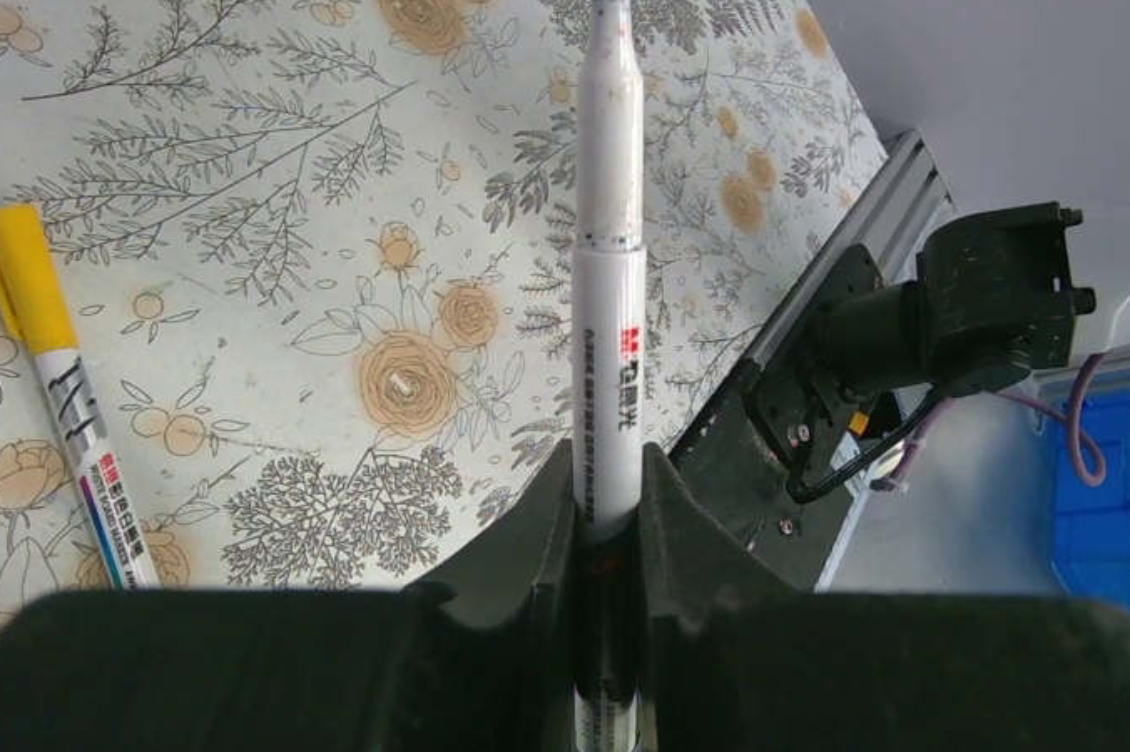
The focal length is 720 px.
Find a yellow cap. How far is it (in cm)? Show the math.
Position in the image: (10, 238)
Edges: (2, 210), (46, 352)
Size in the image = √((46 − 2)² + (352 − 210)²) = 149 px
Actual size ≈ 4.0 cm
Distance from the camera = focal length × actual size / size in the image = 720 × 4.0 / 149 = 19.3 cm
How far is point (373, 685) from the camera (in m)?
0.03
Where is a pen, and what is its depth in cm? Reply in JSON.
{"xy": [610, 256], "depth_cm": 9.0}
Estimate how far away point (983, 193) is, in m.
0.67
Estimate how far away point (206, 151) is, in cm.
24.4
